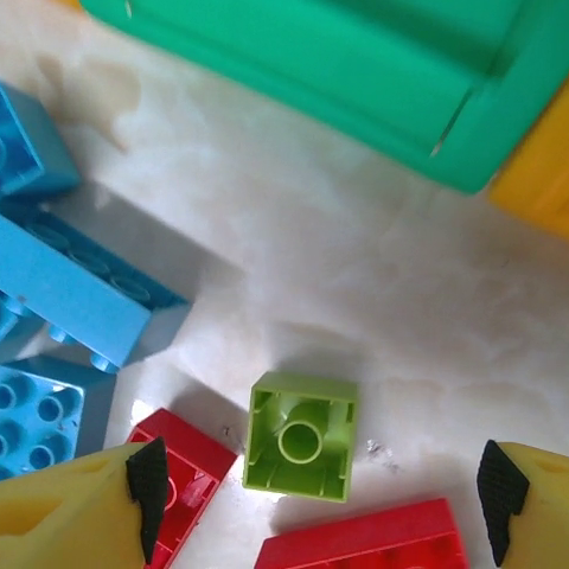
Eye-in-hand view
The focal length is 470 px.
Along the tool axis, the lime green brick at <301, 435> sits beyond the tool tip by 45 millimeters.
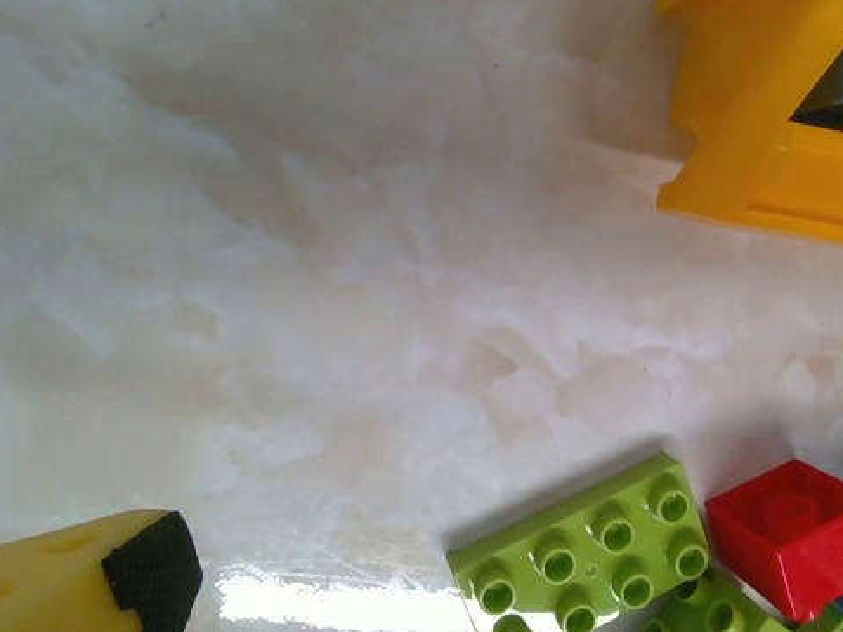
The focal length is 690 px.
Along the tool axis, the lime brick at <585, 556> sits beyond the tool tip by 54 millimeters.
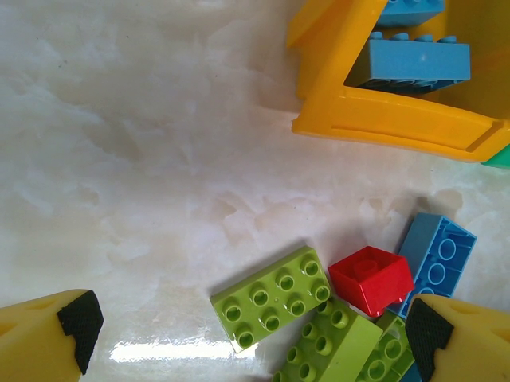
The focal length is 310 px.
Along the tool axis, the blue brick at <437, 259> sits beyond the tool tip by 85 millimeters.
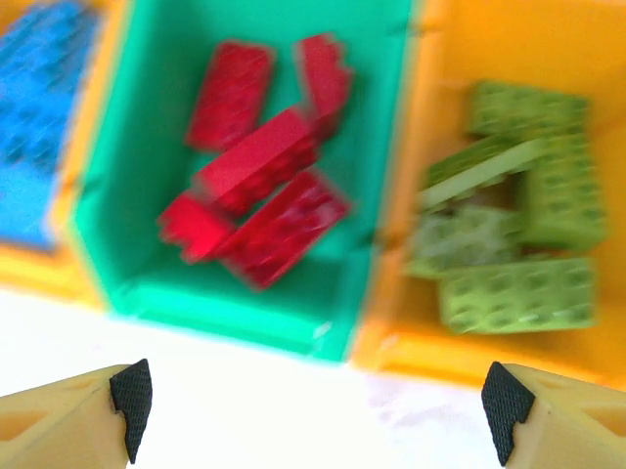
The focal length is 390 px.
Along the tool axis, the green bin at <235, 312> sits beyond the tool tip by 78 millimeters.
